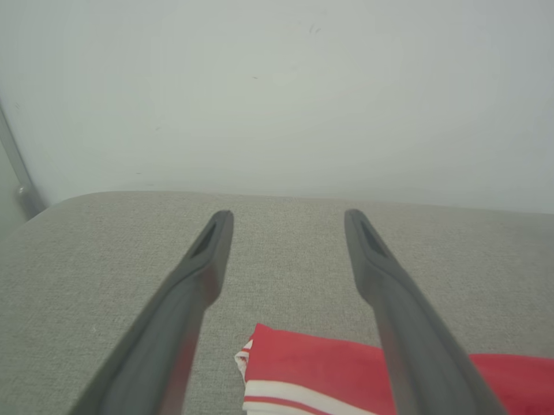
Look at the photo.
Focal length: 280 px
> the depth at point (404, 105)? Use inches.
21.8 in
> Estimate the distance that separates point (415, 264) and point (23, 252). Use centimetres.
47.3 cm
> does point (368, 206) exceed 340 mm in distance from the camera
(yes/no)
yes
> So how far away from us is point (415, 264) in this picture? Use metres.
0.331 m
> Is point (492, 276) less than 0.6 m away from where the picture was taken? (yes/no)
yes
